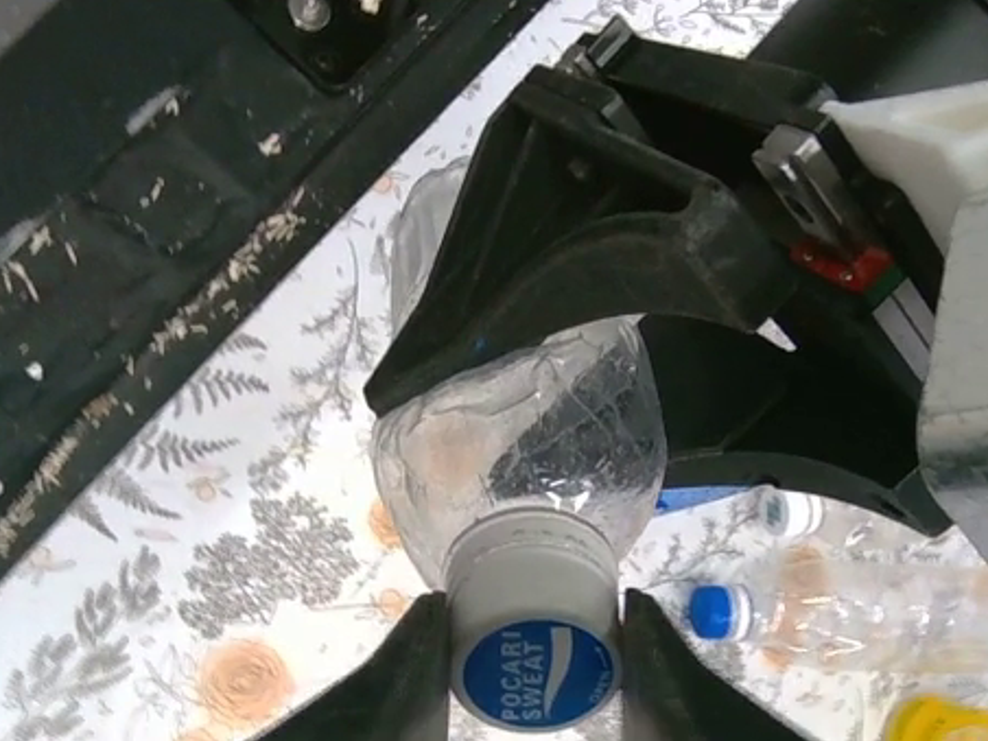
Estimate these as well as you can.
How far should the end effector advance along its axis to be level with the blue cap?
18.1 cm.
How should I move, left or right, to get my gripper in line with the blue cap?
Right, judging by the image.
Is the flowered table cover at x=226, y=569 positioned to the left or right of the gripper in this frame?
left
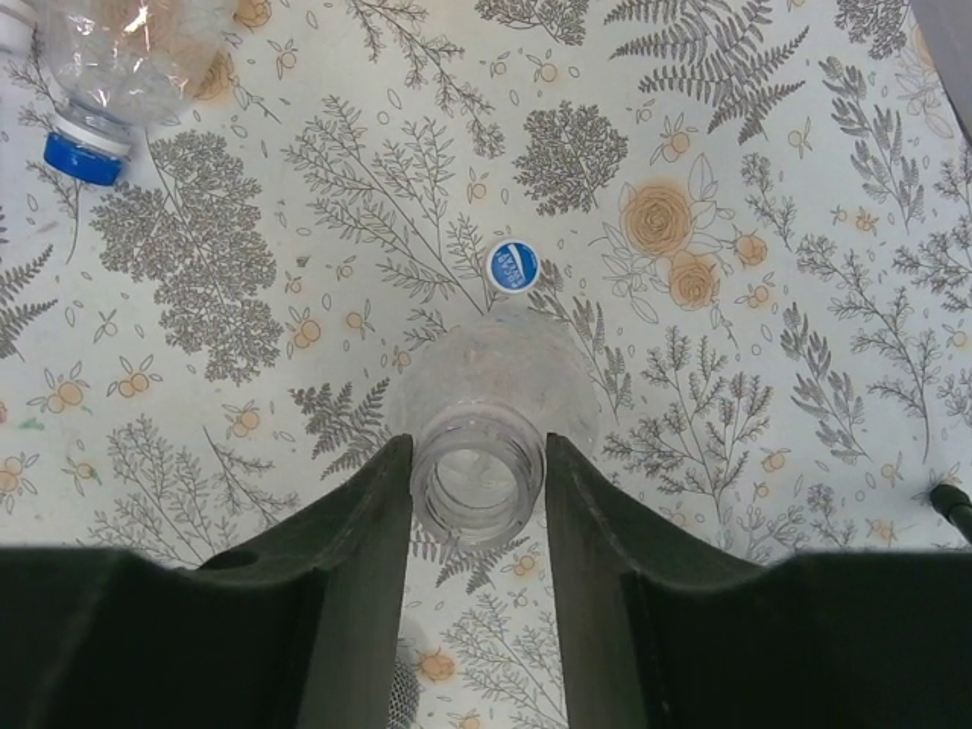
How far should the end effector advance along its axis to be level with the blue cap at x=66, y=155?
16.9 cm.
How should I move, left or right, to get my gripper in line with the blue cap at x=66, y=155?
Left, judging by the image.
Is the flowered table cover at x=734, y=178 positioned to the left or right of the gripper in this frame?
right
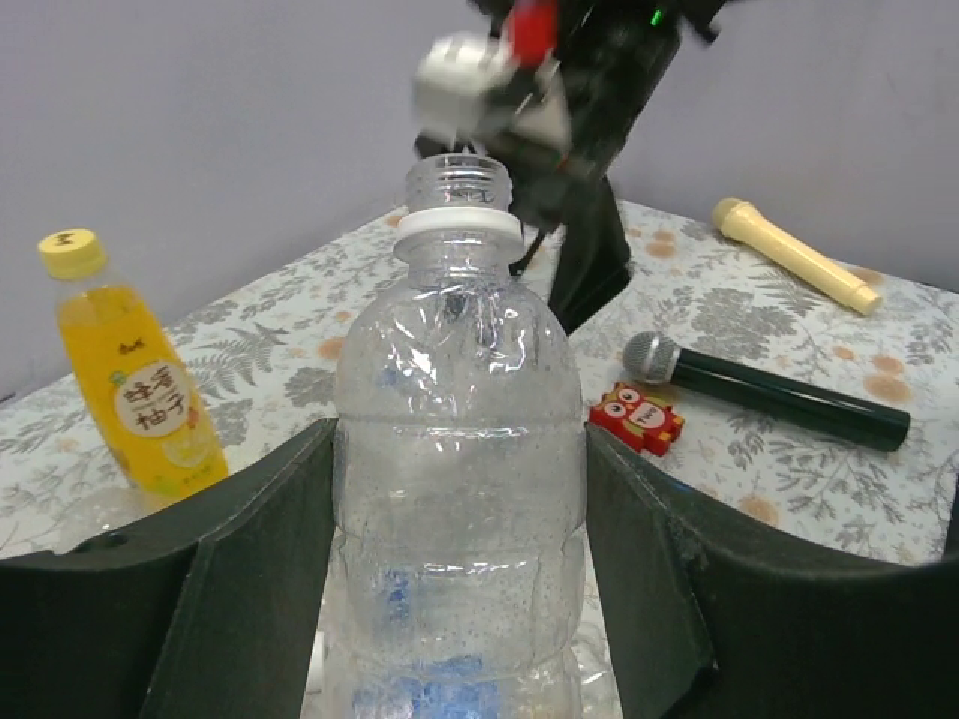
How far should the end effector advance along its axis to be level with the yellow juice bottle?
13.8 cm.
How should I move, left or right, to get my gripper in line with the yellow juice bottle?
Left, judging by the image.
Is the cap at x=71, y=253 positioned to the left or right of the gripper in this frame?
left
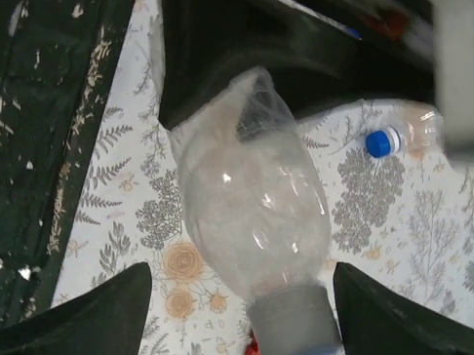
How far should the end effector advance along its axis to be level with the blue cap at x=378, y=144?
25.1 cm.
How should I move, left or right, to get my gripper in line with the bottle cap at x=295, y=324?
Right, judging by the image.
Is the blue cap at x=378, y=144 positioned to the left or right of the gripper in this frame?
right
